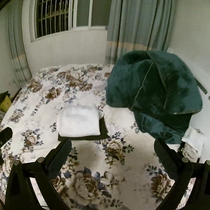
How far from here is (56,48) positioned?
128.8 cm

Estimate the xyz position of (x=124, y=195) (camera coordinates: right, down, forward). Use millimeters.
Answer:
(83, 441, 334)

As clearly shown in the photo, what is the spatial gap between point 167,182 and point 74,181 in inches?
20.43

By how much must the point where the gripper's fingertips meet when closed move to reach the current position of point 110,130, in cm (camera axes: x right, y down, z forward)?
(2.2, 11.5, 48.1)

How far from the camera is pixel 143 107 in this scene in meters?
0.661

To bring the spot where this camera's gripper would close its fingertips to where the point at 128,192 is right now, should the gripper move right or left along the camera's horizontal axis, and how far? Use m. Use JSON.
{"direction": "right", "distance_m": 0.096}

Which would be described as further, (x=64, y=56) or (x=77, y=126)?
(x=64, y=56)

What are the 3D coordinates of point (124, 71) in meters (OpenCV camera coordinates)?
(0.164, -0.278, 0.794)

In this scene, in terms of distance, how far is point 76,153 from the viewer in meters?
0.488

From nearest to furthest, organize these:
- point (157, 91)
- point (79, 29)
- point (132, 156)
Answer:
point (132, 156), point (157, 91), point (79, 29)

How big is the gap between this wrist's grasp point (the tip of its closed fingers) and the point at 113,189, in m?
0.436

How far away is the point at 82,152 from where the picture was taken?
19.52 inches

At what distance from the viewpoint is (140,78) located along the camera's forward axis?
717 millimetres

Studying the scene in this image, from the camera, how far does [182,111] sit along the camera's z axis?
0.569 m

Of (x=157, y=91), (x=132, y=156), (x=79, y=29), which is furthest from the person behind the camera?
(x=79, y=29)

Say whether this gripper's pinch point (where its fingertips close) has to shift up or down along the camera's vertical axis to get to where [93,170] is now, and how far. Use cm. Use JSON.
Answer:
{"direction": "down", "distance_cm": 28.7}

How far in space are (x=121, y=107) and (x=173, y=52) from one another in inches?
43.38

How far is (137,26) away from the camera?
0.980m

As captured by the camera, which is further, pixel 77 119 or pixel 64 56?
pixel 64 56

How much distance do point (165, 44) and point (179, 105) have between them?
1.066 metres

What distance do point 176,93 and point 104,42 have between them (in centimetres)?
118.0

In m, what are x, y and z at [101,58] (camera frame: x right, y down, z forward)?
(-0.061, -0.711, 1.428)

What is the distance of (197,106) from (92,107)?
79.6 centimetres

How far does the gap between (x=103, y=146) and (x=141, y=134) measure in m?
0.259

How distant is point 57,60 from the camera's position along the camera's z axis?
4.721 feet

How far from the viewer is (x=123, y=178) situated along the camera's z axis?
1.319 ft
